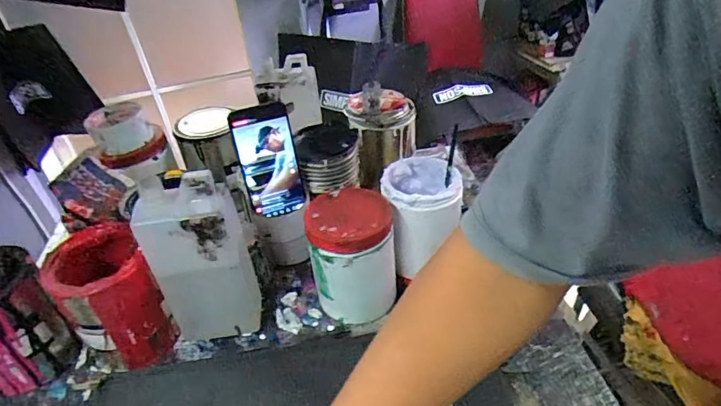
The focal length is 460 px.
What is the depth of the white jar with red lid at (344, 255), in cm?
56.7
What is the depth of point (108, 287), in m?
0.488
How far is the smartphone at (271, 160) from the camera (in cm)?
61.7
